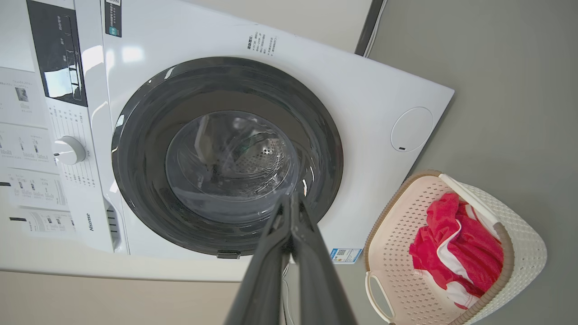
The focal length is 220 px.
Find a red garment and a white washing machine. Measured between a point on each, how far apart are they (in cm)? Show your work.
Red garment: pixel (462, 258), depth ~ 37.2 cm
White washing machine: pixel (217, 114), depth ~ 48.1 cm
Gap in the image plane ~ 52.9 cm
Depth gap = 48.1 - 37.2 = 10.9 cm
Total distance = sqrt(gap in the image plane**2 + depth gap**2) = sqrt(52.9**2 + 10.9**2) = 54.0 cm
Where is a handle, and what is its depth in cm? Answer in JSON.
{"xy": [370, 276], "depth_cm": 53.2}
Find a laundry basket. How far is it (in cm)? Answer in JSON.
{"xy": [420, 304], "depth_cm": 48.7}
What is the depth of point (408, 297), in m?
0.50
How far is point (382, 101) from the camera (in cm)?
49.6
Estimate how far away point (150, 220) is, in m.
0.54
